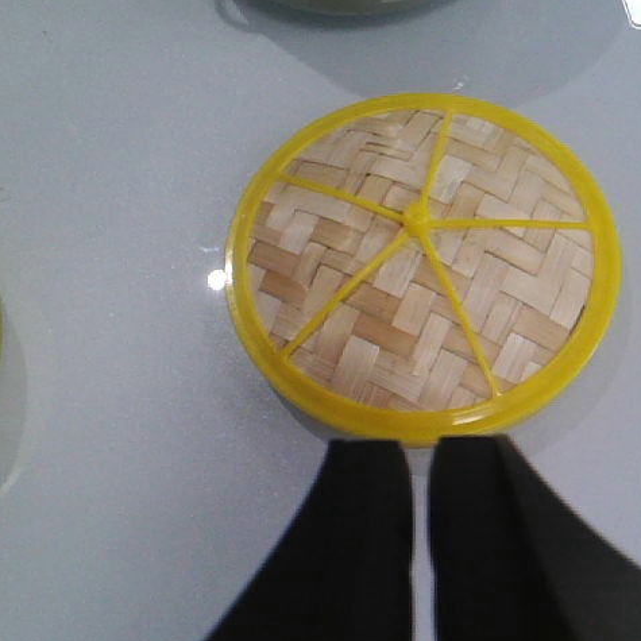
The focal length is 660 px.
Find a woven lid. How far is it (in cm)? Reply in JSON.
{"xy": [423, 258], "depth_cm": 35.6}
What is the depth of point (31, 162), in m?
0.439
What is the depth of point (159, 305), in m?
0.392
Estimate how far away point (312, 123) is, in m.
0.422
